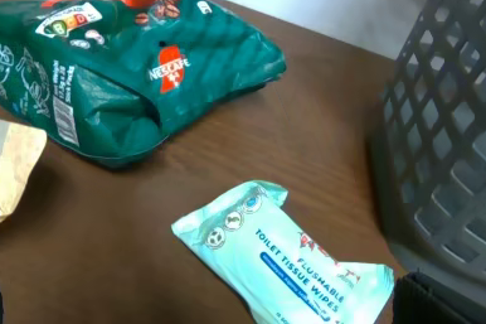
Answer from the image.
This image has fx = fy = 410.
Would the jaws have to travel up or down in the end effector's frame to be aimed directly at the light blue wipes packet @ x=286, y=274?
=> down
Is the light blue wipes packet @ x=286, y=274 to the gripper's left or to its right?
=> right
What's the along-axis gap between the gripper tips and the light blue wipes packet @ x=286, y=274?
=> 0.102 m
